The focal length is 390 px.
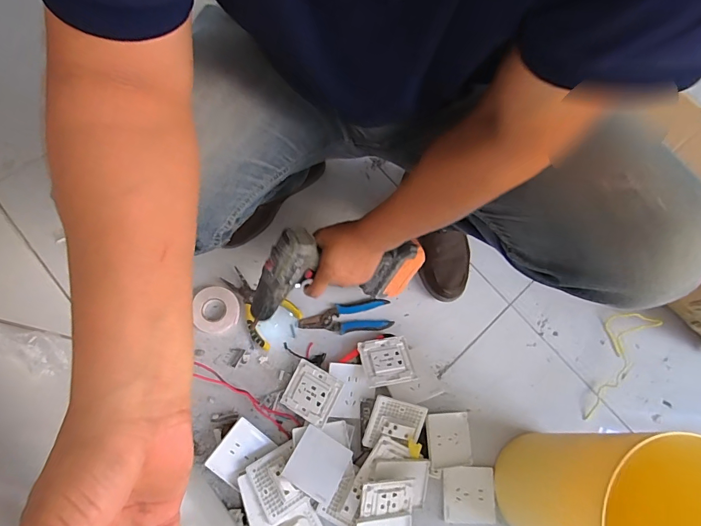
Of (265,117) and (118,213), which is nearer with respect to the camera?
(118,213)

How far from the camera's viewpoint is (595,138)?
372 mm

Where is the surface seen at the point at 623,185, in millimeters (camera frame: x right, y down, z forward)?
(241, -68, 358)

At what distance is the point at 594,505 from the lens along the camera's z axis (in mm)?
434

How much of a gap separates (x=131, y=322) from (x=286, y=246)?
0.999 feet

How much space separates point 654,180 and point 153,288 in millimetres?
411

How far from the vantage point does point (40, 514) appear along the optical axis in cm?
17.3

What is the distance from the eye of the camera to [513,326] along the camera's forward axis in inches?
30.14

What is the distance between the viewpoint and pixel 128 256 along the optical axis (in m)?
0.23

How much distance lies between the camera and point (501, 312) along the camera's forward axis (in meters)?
0.77

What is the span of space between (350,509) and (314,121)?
0.57 metres

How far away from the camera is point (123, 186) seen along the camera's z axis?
243 mm

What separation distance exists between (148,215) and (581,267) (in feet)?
1.23

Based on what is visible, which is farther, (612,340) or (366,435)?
(612,340)

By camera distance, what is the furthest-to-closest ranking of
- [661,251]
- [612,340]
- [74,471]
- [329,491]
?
1. [612,340]
2. [329,491]
3. [661,251]
4. [74,471]

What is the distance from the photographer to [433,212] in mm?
416

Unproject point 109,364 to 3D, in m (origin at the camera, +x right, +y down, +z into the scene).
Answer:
(-0.132, 0.056, 0.208)

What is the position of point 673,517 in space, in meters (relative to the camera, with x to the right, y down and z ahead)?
(0.412, 0.326, 0.509)

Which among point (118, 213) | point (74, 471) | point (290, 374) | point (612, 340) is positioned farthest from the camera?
point (612, 340)

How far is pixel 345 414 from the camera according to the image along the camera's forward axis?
0.65m

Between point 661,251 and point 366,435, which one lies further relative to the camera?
point 366,435

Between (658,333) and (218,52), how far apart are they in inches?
35.55

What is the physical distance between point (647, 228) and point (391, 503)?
0.51 m
